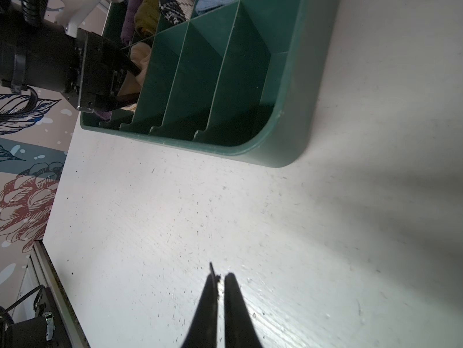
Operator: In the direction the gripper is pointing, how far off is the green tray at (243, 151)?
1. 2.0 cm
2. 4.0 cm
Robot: 2
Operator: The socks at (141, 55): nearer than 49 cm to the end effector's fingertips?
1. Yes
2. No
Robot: 1
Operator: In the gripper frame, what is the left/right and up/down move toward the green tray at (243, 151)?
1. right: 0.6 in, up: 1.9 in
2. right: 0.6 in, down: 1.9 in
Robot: 1
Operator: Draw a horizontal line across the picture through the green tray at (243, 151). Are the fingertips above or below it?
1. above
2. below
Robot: 2
